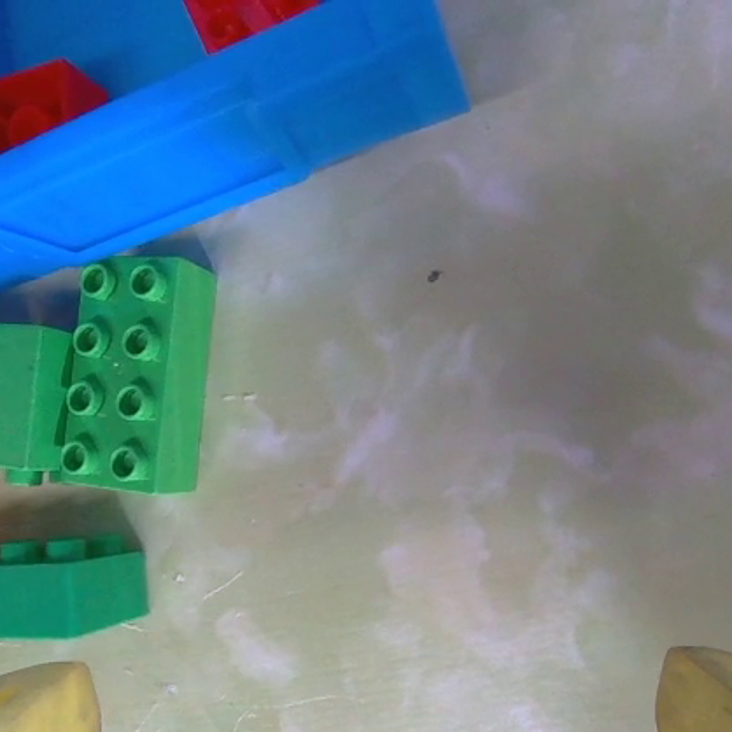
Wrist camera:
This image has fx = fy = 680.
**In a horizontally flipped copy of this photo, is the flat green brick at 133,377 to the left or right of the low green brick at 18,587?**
Left

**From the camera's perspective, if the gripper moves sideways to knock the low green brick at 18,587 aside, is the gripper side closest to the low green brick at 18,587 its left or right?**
Left

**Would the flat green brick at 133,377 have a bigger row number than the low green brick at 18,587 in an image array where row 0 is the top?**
No

